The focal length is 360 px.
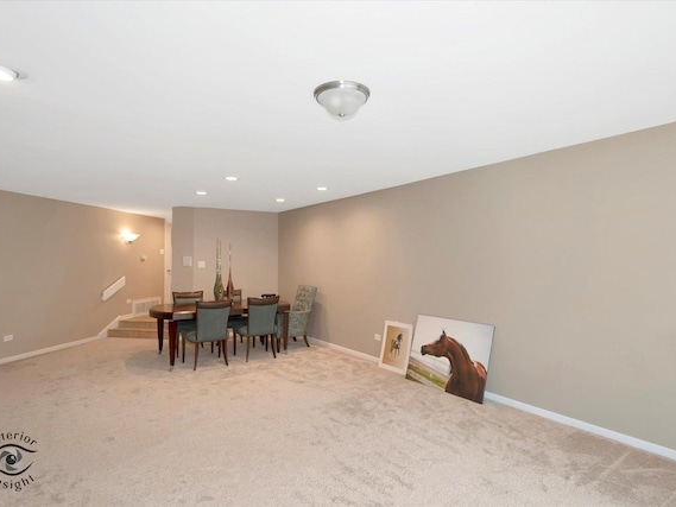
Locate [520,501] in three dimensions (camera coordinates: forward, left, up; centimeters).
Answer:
(226, -115, -156)

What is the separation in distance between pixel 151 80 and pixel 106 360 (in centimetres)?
484

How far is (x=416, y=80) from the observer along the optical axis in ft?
6.84

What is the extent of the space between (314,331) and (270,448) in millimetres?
3626

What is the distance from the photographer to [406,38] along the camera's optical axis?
5.55 ft

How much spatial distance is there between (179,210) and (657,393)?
7.18 m

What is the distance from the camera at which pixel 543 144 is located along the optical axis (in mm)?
3263

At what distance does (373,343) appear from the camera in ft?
17.6

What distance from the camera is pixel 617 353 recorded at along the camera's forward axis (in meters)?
3.00

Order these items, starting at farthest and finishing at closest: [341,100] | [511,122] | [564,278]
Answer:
[564,278]
[511,122]
[341,100]

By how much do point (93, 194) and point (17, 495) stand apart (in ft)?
14.3

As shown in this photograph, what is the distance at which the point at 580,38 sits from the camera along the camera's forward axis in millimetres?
1695

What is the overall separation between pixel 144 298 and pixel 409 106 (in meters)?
7.62

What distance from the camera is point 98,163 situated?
12.6ft

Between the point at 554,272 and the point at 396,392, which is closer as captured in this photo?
the point at 554,272

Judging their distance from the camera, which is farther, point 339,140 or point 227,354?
point 227,354

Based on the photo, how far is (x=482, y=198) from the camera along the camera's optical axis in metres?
4.02

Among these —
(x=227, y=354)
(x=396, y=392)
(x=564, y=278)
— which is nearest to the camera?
(x=564, y=278)

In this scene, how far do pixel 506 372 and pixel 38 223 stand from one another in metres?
6.94

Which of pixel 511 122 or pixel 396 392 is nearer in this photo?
pixel 511 122

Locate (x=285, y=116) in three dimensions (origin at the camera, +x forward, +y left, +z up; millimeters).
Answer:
(2635, 377, 988)

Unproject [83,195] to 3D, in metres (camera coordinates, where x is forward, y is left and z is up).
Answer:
(5.66, 3.91, 0.89)

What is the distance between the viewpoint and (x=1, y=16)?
1541mm
